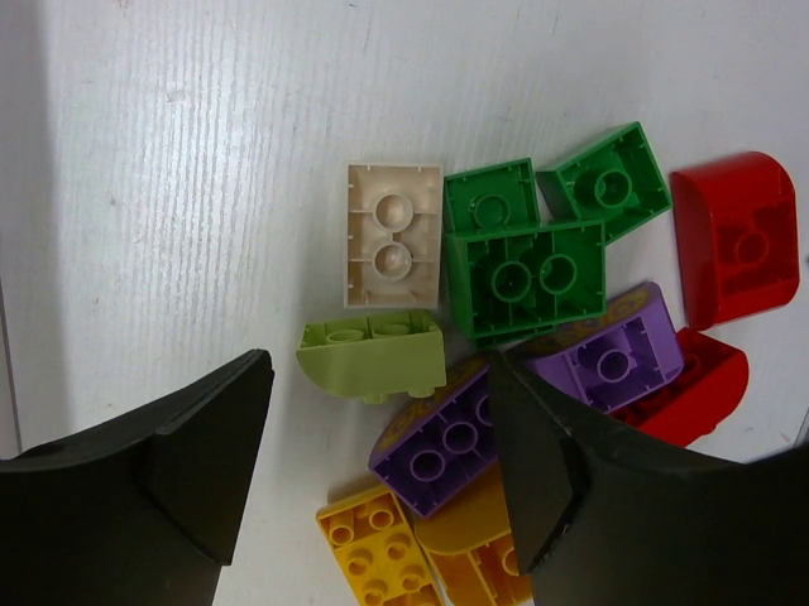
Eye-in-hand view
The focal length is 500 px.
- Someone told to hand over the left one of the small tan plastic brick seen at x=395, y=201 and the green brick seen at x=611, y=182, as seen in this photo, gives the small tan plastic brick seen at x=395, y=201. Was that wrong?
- No
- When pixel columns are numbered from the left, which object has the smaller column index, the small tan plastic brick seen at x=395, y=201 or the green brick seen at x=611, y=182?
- The small tan plastic brick
